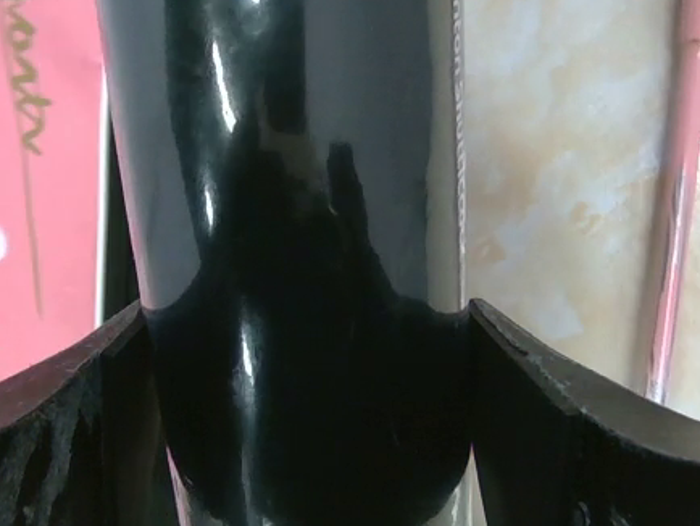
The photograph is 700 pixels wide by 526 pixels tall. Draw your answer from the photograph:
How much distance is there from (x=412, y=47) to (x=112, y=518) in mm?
89

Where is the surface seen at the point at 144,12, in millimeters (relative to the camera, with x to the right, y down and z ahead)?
(-28, -34, 84)

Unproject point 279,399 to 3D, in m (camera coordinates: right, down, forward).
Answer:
(-0.011, 0.021, 0.099)

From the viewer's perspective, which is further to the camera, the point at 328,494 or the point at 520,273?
the point at 520,273

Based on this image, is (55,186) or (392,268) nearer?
(392,268)

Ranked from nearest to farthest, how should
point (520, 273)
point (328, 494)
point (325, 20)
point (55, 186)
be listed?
point (325, 20)
point (328, 494)
point (520, 273)
point (55, 186)

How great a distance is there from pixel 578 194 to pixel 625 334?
0.137 ft

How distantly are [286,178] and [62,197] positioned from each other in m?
0.171

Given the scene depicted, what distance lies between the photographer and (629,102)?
175mm

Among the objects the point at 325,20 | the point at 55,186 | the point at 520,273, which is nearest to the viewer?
the point at 325,20

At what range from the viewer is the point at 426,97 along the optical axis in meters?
0.094

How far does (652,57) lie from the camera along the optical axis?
17.2cm

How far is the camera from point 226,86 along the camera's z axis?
0.084 m

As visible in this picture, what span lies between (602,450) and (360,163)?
4.9cm

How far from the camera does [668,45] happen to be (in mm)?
170

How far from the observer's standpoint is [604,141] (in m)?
0.179

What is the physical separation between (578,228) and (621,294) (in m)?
0.022

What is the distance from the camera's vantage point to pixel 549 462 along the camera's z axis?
0.309 feet

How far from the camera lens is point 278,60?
8.3cm

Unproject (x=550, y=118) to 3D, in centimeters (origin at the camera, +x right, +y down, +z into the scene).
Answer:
(5.8, -4.2, 18.3)

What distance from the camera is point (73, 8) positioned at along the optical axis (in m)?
0.215

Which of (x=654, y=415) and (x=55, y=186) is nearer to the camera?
(x=654, y=415)

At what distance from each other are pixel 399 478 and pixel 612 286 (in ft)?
0.339
